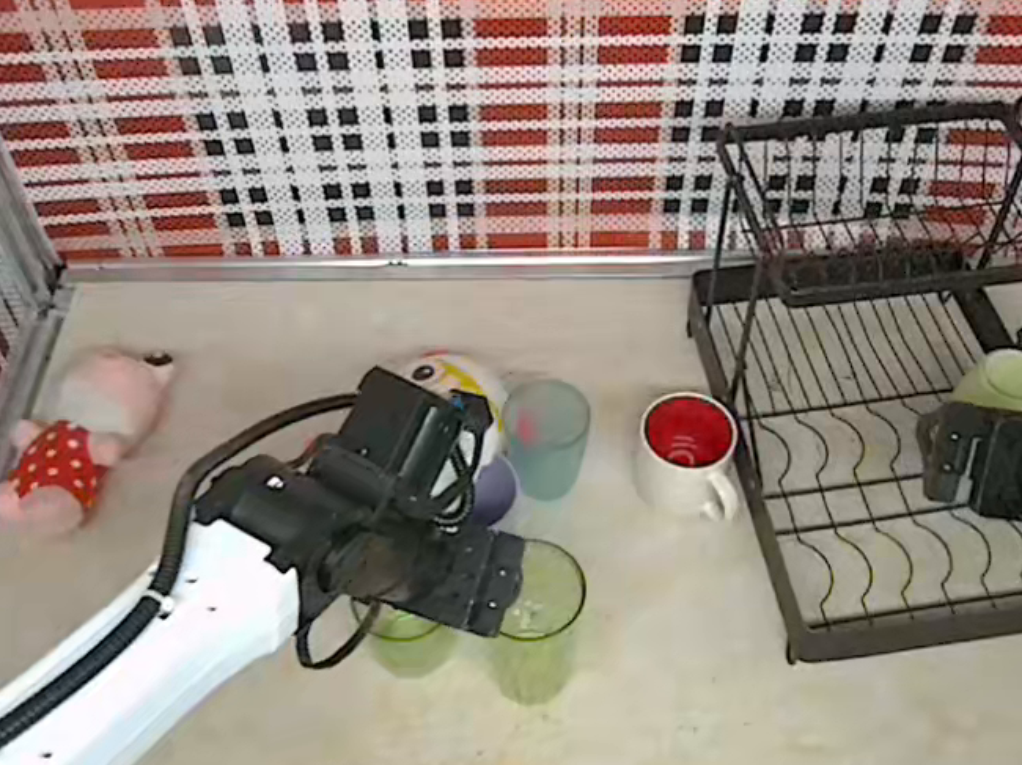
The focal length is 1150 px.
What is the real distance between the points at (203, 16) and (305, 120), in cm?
14.6
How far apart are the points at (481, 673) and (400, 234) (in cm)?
53.1
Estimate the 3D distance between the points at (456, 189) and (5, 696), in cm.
84.6
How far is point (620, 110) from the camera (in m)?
1.153
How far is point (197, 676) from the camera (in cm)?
51.6
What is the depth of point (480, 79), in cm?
111.9
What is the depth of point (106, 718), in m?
0.467
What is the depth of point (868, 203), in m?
1.243
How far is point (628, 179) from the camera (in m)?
1.235
